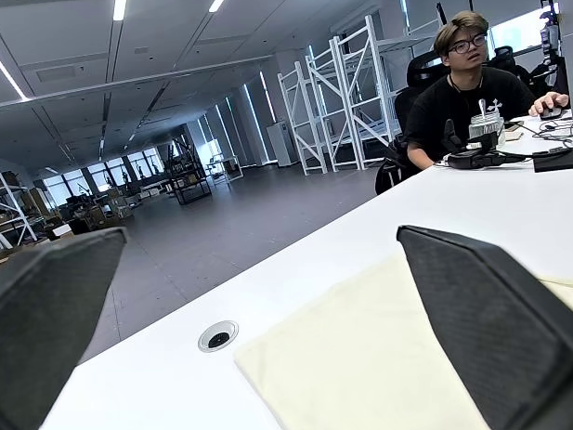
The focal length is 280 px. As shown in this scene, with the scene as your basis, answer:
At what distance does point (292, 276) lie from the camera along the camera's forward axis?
0.548m

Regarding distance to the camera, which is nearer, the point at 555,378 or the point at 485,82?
the point at 555,378

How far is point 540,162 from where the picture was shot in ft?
2.284

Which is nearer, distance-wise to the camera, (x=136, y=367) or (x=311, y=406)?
(x=311, y=406)

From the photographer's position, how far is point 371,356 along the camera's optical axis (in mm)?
302

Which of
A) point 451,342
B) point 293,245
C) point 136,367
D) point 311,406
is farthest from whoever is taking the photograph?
point 293,245

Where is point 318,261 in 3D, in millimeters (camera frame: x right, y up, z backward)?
(66, -97, -583)

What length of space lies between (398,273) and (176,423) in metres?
0.363

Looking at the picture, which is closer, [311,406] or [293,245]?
[311,406]

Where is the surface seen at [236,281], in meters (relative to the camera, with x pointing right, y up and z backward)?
(-0.108, -0.143, -0.592)

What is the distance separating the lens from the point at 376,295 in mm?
408

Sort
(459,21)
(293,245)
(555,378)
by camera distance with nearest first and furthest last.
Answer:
1. (555,378)
2. (293,245)
3. (459,21)

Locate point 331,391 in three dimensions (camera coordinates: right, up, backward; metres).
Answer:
(0.045, -0.176, -0.273)

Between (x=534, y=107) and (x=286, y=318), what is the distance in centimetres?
141.3

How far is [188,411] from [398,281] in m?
0.329

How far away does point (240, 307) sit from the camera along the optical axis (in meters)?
0.483

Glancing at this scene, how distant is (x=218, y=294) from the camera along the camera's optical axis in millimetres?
555

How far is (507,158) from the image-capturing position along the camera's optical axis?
788 millimetres

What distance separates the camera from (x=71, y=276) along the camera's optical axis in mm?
67

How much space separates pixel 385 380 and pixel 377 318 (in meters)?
0.099

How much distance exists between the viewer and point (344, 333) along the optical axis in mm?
348

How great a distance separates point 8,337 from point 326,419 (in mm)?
269

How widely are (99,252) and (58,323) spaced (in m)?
0.022
